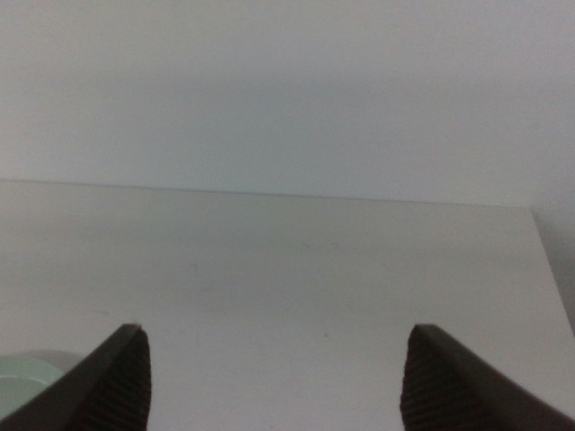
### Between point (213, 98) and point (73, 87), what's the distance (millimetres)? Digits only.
171

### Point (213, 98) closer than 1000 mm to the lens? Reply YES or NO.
YES

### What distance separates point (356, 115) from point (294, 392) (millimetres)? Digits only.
314

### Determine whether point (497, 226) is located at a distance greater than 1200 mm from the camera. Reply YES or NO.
NO

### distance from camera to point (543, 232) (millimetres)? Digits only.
698

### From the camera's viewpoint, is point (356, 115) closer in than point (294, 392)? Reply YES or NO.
NO

